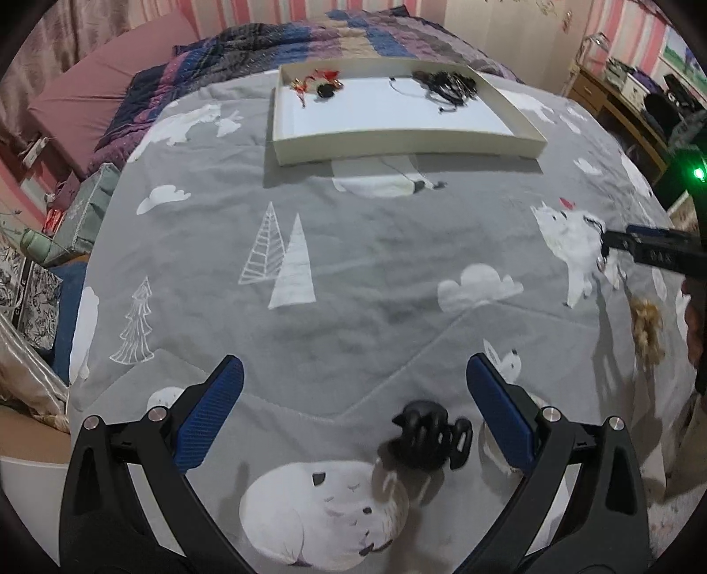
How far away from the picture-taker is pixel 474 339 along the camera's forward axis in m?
0.182

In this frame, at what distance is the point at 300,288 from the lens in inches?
7.80

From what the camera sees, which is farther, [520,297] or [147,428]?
[520,297]

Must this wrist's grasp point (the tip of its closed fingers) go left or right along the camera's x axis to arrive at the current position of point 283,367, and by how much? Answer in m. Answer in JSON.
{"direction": "left", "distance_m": 0.047}

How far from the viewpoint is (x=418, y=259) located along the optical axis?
21.0 centimetres

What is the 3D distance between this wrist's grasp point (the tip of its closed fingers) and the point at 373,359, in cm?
5.1

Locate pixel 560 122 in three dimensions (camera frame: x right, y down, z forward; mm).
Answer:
(402, -310, 344)

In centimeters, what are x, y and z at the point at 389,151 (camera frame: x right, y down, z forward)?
(3.7, -13.3, 25.5)

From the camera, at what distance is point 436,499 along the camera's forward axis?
133mm

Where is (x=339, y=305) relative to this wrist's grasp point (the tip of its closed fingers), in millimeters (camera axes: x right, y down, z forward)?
(-9, -18, 62)

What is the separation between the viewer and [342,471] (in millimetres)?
144

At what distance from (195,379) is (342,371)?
4.28 inches

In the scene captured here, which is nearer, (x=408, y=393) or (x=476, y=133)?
(x=408, y=393)

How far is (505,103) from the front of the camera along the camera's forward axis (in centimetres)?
29.8

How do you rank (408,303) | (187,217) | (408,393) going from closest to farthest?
(408,393)
(408,303)
(187,217)

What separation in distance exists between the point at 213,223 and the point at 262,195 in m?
0.052

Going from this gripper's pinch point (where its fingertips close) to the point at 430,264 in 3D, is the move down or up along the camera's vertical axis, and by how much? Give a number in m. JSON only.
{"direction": "up", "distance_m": 0.048}

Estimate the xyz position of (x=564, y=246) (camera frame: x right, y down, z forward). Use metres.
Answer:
(0.219, -0.037, 0.220)

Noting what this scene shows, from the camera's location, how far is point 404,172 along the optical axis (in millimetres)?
251

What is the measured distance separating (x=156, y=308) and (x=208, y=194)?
0.124m

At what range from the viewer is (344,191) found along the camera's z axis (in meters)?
0.238

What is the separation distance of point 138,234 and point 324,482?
0.929ft

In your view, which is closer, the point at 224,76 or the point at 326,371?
the point at 326,371

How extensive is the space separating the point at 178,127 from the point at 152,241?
0.228m

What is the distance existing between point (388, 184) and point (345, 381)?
6.91 inches

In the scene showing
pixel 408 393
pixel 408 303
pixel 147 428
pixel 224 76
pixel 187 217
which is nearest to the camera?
pixel 147 428

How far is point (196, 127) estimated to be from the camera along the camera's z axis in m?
0.300
